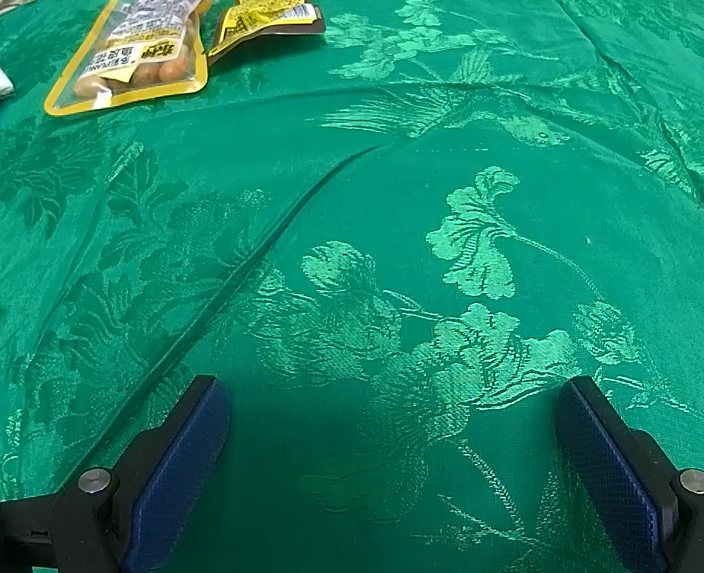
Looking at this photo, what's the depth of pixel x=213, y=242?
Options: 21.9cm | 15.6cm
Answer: 15.6cm
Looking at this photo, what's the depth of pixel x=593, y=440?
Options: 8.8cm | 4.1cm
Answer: 8.8cm
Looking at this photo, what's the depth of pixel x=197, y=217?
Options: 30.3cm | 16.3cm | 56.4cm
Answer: 16.3cm
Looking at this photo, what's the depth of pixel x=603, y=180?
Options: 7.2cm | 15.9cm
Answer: 15.9cm
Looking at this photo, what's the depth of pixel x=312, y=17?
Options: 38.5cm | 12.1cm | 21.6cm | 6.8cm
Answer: 21.6cm
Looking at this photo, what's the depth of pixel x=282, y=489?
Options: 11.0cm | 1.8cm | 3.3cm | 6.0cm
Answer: 11.0cm
